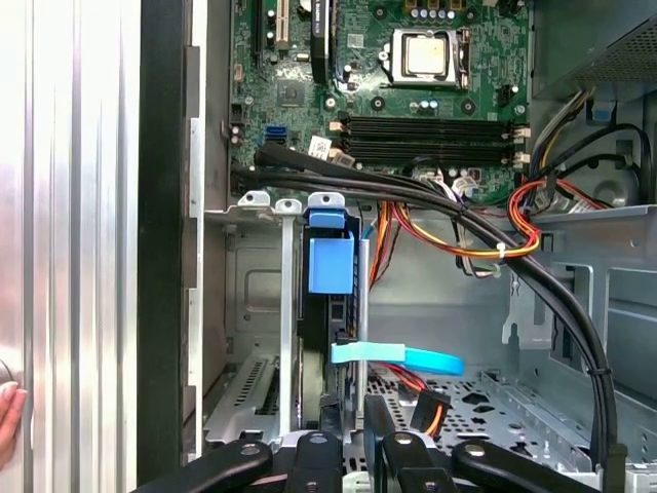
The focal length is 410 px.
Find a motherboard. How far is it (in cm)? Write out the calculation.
Position in the image: (412, 84)
Edge pixels: (232, 95), (525, 102)
Size in the image = sqrt((525 - 232)^2 + (102 - 95)^2) = 293 px
Actual size: about 24.3 cm
Distance from the camera = focal length * actual size / size in the image = 410 * 24.3 / 293 = 34.0 cm
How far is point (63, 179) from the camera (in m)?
0.343
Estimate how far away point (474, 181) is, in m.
0.317
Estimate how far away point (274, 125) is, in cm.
32.3
